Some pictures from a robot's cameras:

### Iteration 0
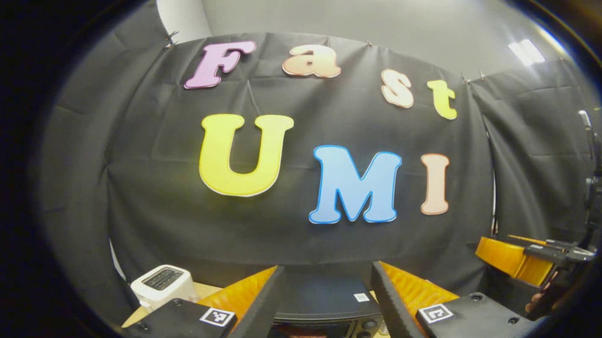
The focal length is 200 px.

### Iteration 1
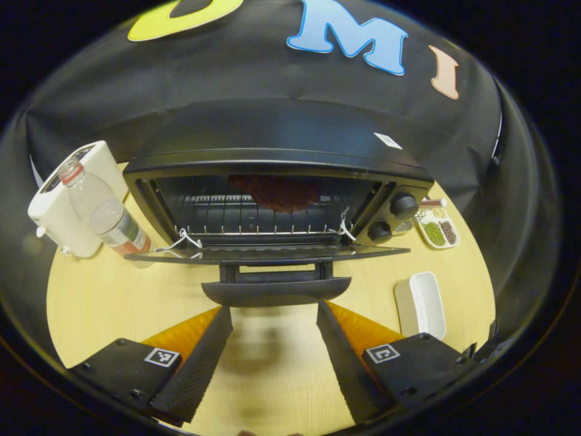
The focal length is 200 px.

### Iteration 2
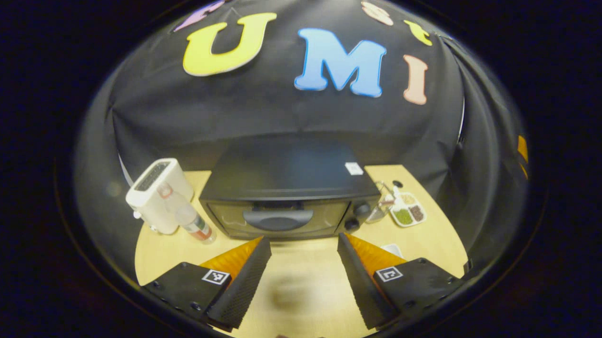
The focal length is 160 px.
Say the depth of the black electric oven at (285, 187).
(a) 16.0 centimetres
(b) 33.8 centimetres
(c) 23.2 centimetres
c

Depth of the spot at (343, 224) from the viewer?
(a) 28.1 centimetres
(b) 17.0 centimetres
a

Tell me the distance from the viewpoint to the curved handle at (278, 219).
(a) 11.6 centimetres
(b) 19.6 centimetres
b

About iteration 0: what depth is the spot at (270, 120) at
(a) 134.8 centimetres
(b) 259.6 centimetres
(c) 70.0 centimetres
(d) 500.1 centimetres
c

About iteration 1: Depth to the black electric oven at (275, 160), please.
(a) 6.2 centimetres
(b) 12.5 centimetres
b

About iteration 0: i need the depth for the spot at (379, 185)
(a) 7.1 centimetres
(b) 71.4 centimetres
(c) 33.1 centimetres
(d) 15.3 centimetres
b

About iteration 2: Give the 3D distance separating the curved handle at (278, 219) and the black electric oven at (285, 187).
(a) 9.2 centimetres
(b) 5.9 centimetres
b

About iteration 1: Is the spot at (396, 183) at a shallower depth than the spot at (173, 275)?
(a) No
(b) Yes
b

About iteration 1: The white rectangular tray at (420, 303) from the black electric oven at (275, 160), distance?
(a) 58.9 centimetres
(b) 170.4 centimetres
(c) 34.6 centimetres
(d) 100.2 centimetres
c

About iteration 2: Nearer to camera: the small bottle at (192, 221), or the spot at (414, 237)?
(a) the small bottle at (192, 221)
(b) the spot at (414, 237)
a

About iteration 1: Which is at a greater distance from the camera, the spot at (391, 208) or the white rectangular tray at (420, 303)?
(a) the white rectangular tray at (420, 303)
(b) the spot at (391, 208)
a

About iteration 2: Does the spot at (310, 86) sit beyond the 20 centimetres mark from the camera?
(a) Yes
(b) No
a

